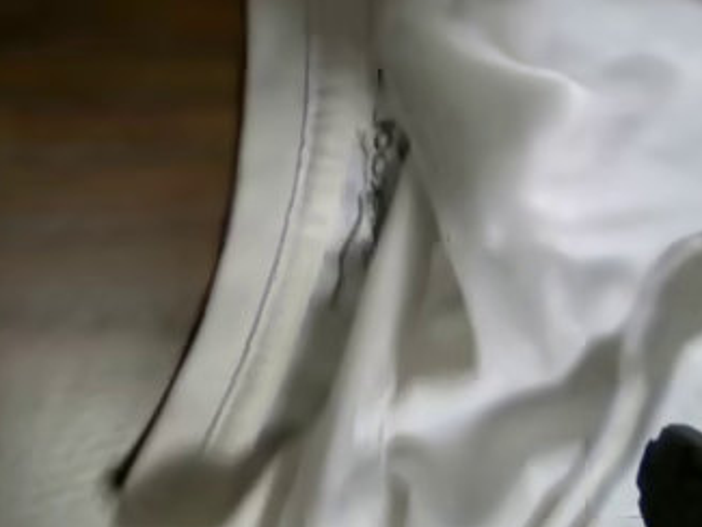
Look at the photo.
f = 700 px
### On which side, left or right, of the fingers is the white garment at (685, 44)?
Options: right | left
right

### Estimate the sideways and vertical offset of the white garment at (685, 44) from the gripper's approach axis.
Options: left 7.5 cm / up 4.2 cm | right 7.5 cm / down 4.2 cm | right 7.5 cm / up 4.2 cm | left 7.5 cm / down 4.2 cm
right 7.5 cm / up 4.2 cm

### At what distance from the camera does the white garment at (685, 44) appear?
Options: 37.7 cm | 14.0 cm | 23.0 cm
14.0 cm

